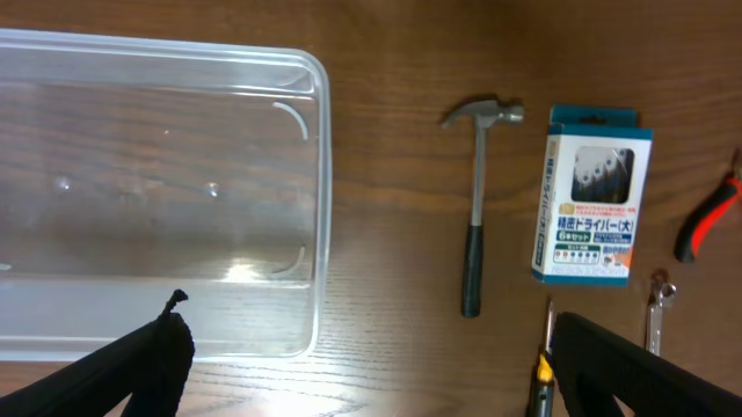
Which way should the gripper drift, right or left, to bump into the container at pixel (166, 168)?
left
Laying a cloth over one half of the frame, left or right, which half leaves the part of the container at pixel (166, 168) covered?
left
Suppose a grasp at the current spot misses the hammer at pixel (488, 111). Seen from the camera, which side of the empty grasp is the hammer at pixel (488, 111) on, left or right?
right
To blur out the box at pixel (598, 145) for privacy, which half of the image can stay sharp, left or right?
left
